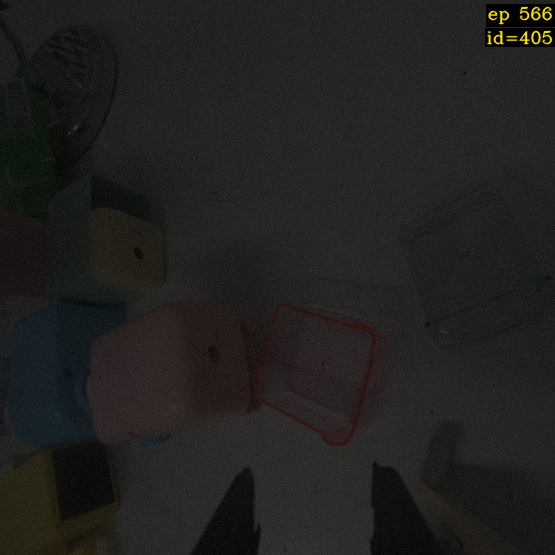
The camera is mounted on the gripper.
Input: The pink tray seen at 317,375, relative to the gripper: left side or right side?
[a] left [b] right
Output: b
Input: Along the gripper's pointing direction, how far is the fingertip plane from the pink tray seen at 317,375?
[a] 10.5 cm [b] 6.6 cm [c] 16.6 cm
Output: a
